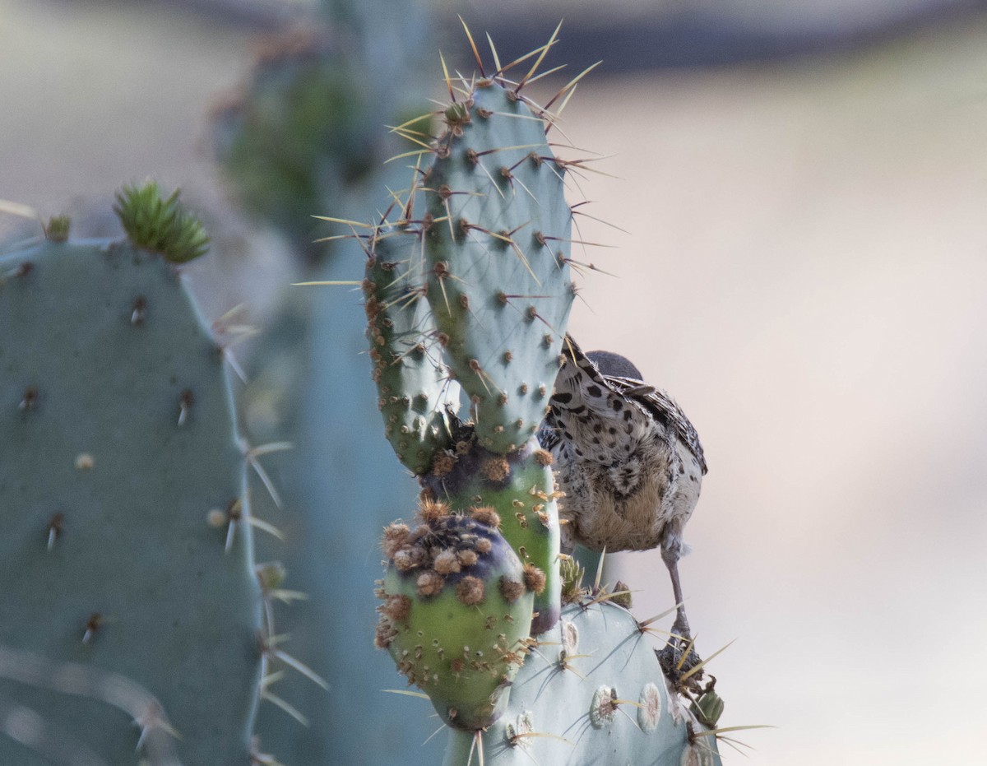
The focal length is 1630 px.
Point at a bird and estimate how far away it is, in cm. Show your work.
Location: (621, 462)
Edge pixels: (567, 335), (689, 640)
Span in pixels = √((689 − 567)² + (640 − 335)²) = 328 px
Physical span ≈ 9.5 cm
Depth = focal length × physical span ÷ span in pixels = 1630 × 9.5 ÷ 328 = 47.2 cm
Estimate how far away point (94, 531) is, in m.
0.371
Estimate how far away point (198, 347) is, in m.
0.377
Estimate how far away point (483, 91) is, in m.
0.383
